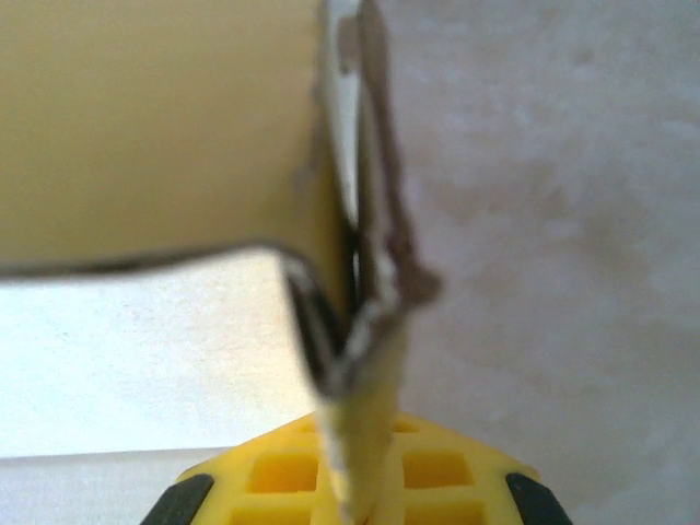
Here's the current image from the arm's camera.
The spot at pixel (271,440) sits 7.5 centimetres from the camera.
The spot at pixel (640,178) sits 22.1 centimetres from the camera.
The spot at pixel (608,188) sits 22.0 centimetres from the camera.
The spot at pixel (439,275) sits 21.0 centimetres from the camera.
